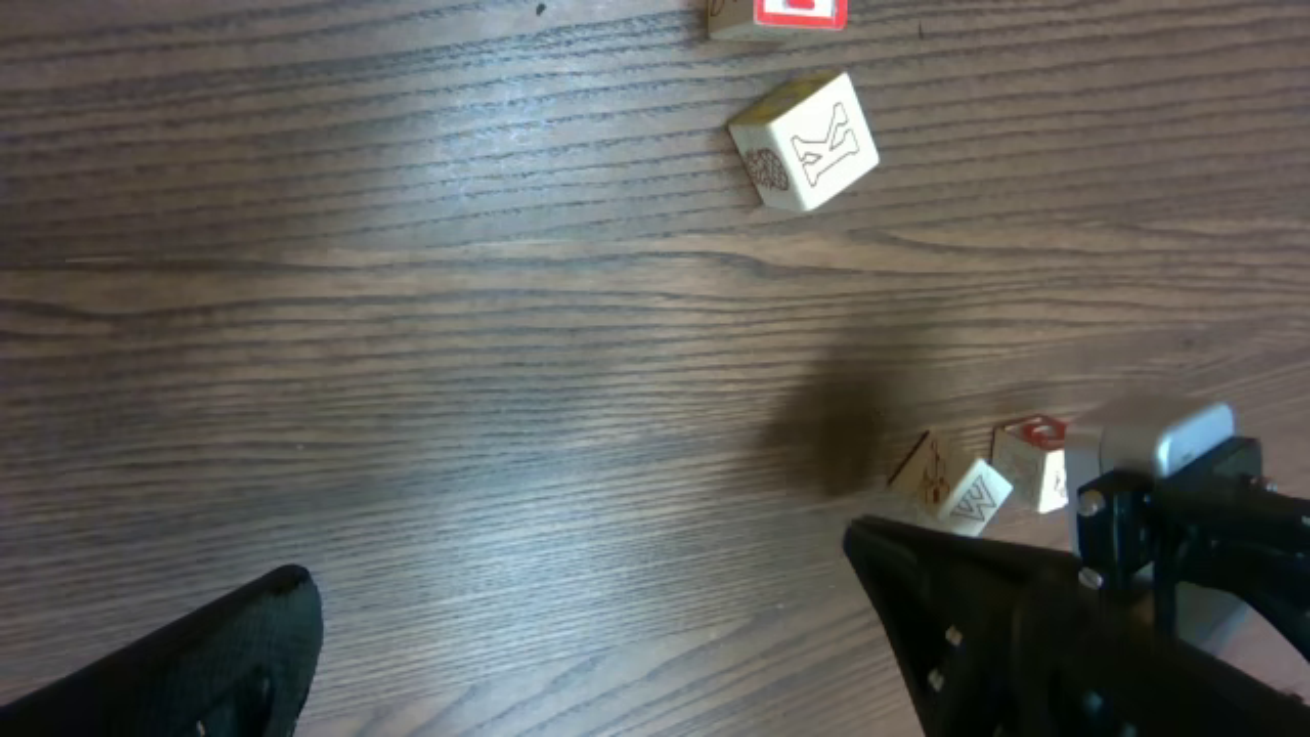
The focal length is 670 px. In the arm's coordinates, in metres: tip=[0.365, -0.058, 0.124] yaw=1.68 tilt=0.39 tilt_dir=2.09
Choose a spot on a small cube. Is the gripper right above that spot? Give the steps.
Small cube: pixel (803, 136)
Going straight down, the gripper lands at: (510, 357)
Error right in the image ≈ 0.084 m
Error up in the image ≈ 0.068 m
Image right, in the arm's axes = (cos(yaw), sin(yaw)) = (cos(1.68), sin(1.68)) = (-0.109, 0.994)
Image up, in the arm's axes = (-sin(yaw), cos(yaw)) = (-0.994, -0.109)
Move = error right × image right + error up × image up = 0.084 × (-0.109, 0.994) + 0.068 × (-0.994, -0.109) = (-0.077, 0.076) m
Target = tip + move = (0.365, -0.058) + (-0.077, 0.076) = (0.288, 0.018) m
Length of the move = √((-0.077)² + 0.076²) = 0.108 m
Lined up (within 0.02 m)? 0.108 ≥ 0.02, so no
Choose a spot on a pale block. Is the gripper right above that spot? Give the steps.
Pale block: pixel (956, 488)
Going straight down, the gripper lands at: (510, 357)
Error right in the image ≈ 0.183 m
Error up in the image ≈ -0.072 m
Image right, in the arm's axes = (cos(yaw), sin(yaw)) = (cos(1.68), sin(1.68)) = (-0.109, 0.994)
Image up, in the arm's axes = (-sin(yaw), cos(yaw)) = (-0.994, -0.109)
Move = error right × image right + error up × image up = 0.183 × (-0.109, 0.994) + (-0.072) × (-0.994, -0.109) = (0.052, 0.190) m
Target = tip + move = (0.365, -0.058) + (0.052, 0.190) = (0.417, 0.132) m
Length of the move = √(0.052² + 0.190²) = 0.197 m
Lined up (within 0.02 m)? 0.197 ≥ 0.02, so no
